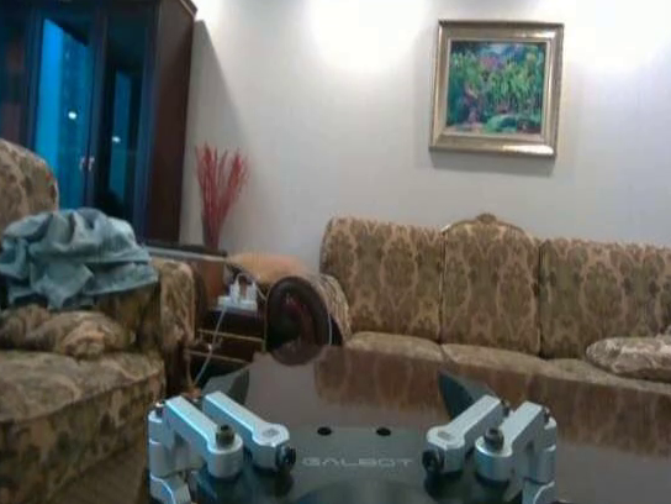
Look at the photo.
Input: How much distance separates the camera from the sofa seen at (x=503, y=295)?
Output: 91.8 in.
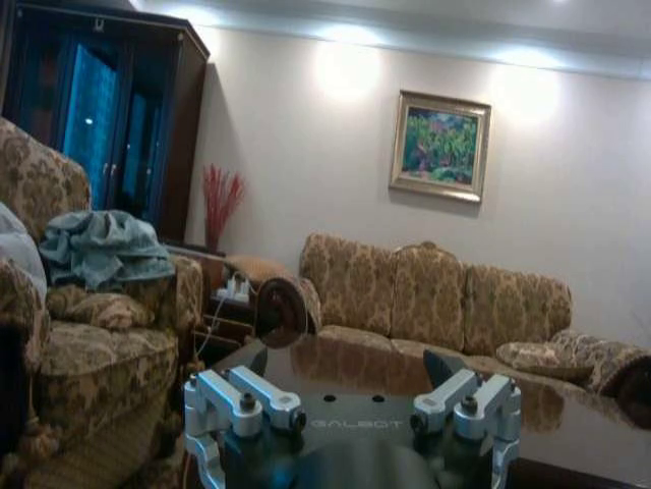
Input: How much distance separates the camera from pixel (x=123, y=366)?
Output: 40.6 in.
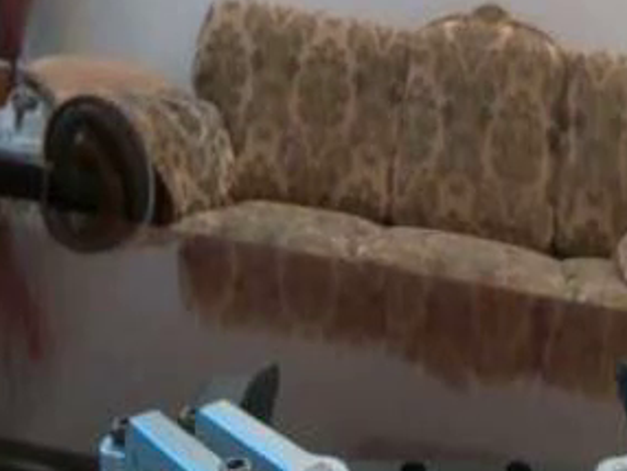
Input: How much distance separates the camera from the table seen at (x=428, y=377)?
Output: 33.5 in.
